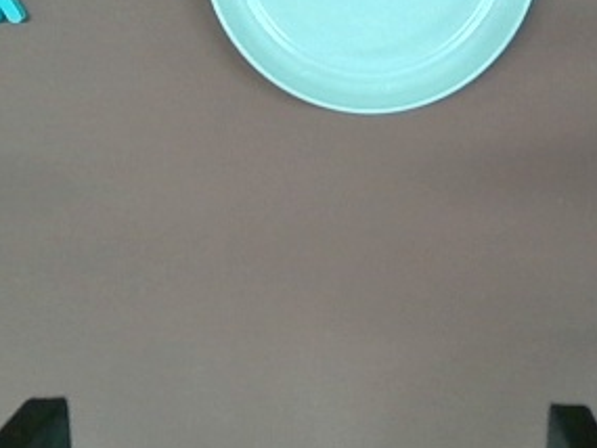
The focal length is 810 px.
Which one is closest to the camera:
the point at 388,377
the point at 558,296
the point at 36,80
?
the point at 36,80

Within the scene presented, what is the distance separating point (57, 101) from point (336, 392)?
0.959 feet

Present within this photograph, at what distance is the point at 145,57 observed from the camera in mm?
517

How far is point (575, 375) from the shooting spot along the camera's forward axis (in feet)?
2.016

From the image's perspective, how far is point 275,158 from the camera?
1.784 feet

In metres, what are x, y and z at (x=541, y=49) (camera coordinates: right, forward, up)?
(0.156, 0.502, 0.112)

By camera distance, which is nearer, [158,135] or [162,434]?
[158,135]

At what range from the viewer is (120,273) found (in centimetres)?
58.9

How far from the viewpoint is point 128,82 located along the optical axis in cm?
52.5

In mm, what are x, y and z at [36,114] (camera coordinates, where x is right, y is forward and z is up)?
(-169, 537, 72)

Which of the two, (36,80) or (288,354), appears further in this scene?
(288,354)

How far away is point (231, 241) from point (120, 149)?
9.8 cm

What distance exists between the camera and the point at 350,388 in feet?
2.054

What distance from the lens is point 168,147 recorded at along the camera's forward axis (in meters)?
0.544

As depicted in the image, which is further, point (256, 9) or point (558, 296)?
point (558, 296)

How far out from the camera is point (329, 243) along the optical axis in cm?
57.2

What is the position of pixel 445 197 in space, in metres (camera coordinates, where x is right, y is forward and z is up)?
(0.101, 0.552, 0.018)

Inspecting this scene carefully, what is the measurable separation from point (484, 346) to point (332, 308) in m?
0.118

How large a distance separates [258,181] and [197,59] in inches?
3.62

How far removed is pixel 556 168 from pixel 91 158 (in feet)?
1.024

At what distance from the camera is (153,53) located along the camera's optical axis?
515mm

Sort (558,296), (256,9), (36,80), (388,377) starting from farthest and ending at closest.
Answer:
(388,377)
(558,296)
(36,80)
(256,9)

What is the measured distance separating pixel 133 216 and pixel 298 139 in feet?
0.416
